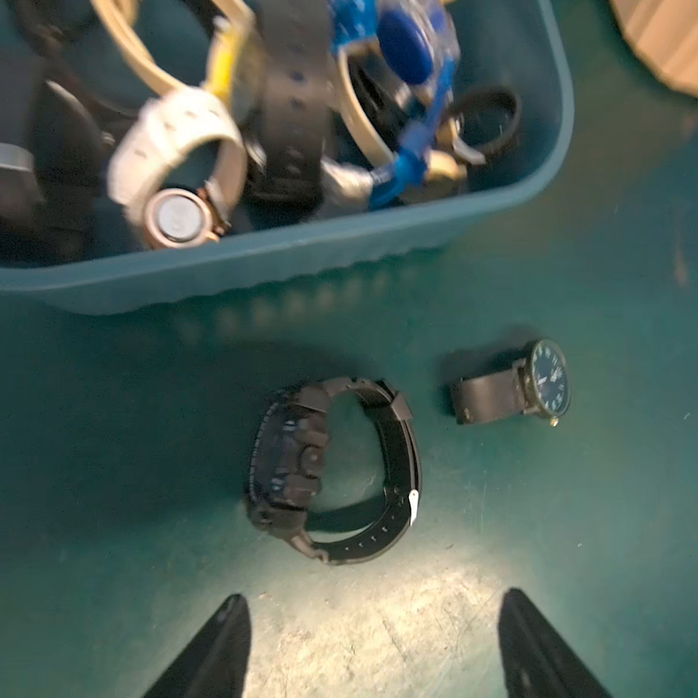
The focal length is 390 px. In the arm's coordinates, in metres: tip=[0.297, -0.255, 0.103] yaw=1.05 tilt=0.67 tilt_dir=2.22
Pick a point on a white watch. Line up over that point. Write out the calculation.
White watch: at (185, 120)
Where the gripper would land: (319, 510)
Offset right in the picture ≈ -0.054 m
Offset up in the picture ≈ 0.124 m
Picture right, in the arm's axes = (cos(yaw), sin(yaw)) = (cos(1.05), sin(1.05)) = (0.498, 0.867)
Picture up, in the arm's axes = (-sin(yaw), cos(yaw)) = (-0.867, 0.498)
Move = offset right * picture right + offset up * picture up = -0.054 * (0.498, 0.867) + 0.124 * (-0.867, 0.498) = (-0.134, 0.015) m
Goal = tip + move = (0.297, -0.255) + (-0.134, 0.015) = (0.163, -0.240) m
Distance to move = sqrt((-0.134)^2 + 0.015^2) = 0.135 m
Already lined up (within 0.02 m)? 0.135 >= 0.02, so no
